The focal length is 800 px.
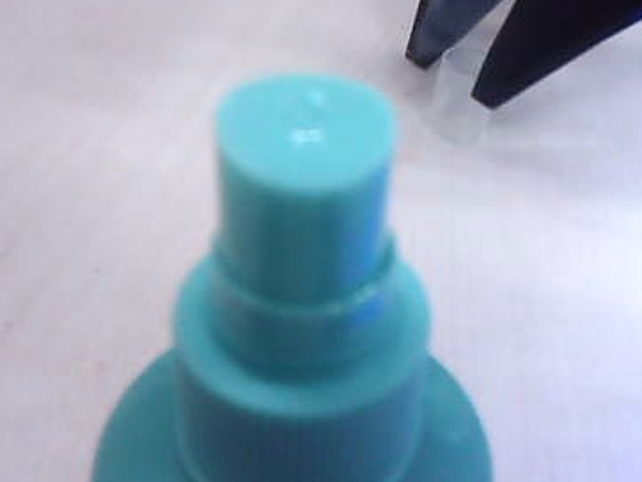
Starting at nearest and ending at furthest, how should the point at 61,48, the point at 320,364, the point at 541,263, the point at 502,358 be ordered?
1. the point at 320,364
2. the point at 502,358
3. the point at 541,263
4. the point at 61,48

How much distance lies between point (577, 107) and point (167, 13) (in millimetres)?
158

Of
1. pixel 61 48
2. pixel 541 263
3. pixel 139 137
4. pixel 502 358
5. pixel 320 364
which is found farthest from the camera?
pixel 61 48

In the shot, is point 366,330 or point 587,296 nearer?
point 366,330

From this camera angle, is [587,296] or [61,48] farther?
[61,48]

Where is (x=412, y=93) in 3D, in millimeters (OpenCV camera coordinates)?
(32, -52, 278)

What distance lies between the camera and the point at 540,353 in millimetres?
192

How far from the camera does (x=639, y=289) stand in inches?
8.29

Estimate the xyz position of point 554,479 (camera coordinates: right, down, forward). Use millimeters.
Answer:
(49, 50, 168)

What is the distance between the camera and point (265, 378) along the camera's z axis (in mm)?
74

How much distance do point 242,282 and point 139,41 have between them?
24.1 centimetres

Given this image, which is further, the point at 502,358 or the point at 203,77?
the point at 203,77

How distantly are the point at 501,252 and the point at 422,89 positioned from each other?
0.09 meters

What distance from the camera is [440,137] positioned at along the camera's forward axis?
0.26 metres

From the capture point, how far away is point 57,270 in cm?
20.6

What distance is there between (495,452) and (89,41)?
8.11 inches

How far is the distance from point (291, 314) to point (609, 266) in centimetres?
16.7

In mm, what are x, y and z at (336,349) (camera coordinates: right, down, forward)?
(1, 10, 74)

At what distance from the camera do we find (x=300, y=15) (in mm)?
317

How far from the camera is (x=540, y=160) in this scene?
0.826ft

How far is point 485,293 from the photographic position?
0.21 meters

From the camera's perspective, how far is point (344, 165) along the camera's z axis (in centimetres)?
6.5
